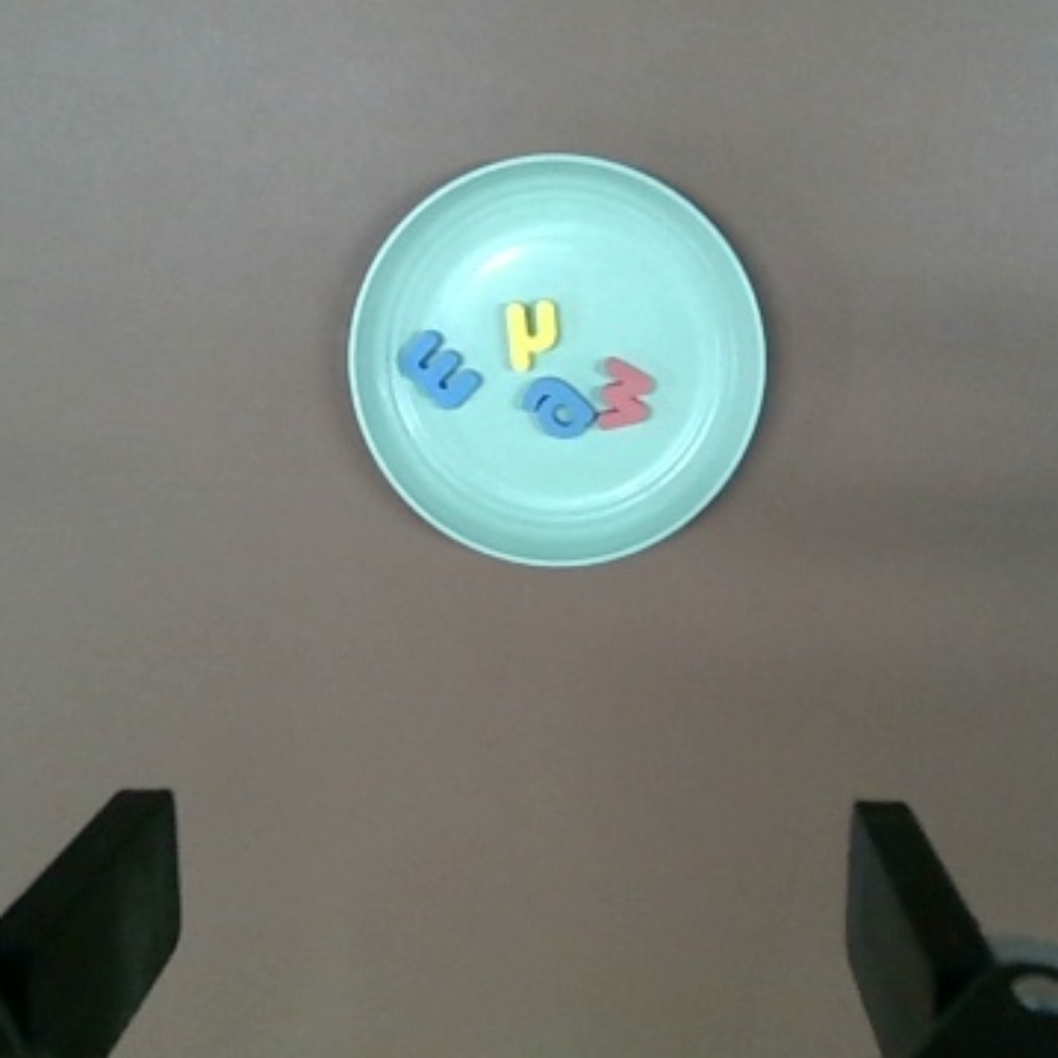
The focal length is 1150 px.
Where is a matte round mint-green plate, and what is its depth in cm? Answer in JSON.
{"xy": [587, 470], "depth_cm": 57.8}
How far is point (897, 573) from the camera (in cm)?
59.5
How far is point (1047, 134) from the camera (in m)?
0.550
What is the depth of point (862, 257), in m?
0.563
